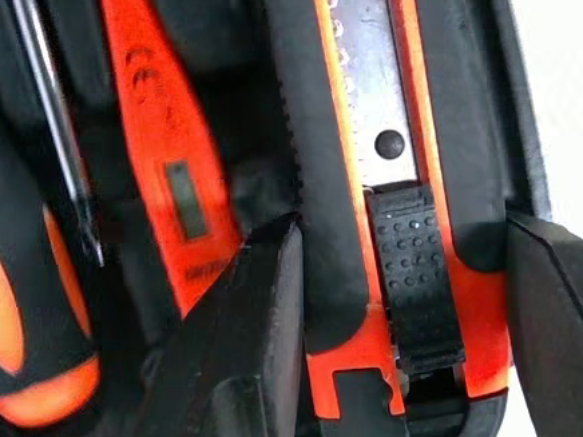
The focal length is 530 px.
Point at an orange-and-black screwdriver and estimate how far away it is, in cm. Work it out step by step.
Position in the image: (175, 159)
Opposite edges: (123, 122), (195, 98)
Apparent span = √((195 - 123)² + (122 - 98)²) = 76 px
Physical span ≈ 1.6 cm
Distance = focal length · physical span / apparent span = 530 · 1.6 / 76 = 11.2 cm
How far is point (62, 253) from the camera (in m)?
0.11
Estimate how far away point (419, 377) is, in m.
0.10
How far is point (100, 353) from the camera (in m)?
0.11
